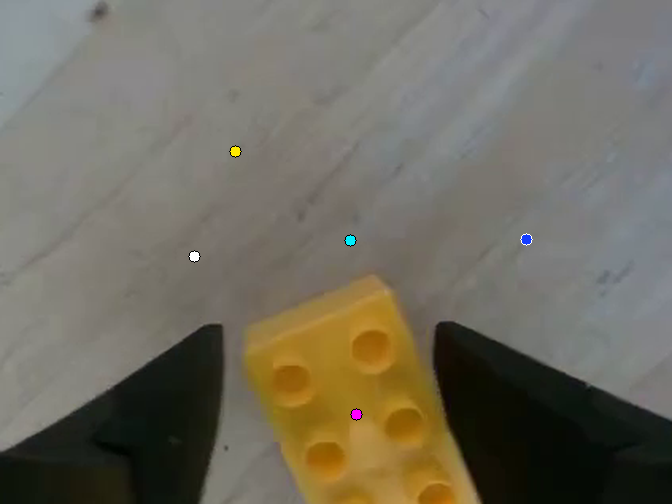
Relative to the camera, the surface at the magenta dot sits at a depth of 10.0 centimeters.
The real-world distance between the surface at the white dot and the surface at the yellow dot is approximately 2.5 centimeters.
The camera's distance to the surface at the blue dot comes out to 11.8 centimeters.
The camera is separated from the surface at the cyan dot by 11.5 centimeters.
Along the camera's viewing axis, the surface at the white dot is 11.2 centimeters out.
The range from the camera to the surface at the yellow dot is 11.0 centimeters.
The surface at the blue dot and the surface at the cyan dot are 3.9 centimeters apart.
